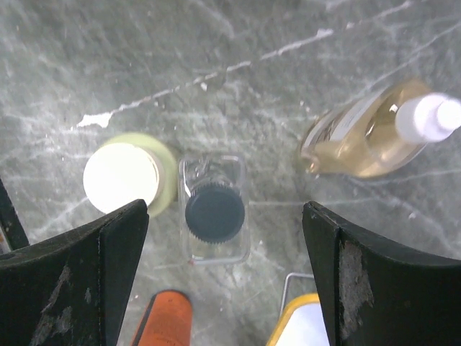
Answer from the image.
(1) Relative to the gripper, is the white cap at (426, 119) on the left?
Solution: No.
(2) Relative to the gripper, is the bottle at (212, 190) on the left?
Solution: Yes.
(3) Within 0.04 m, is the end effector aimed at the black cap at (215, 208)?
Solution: Yes.
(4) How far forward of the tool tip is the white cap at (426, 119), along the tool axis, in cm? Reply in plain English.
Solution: The forward distance from the fingertips along the gripper's pointing direction to the white cap at (426, 119) is 5.3 cm.
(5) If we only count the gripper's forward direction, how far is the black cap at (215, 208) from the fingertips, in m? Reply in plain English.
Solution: Along the tool axis, the black cap at (215, 208) sits beyond the tool tip by 0.006 m.
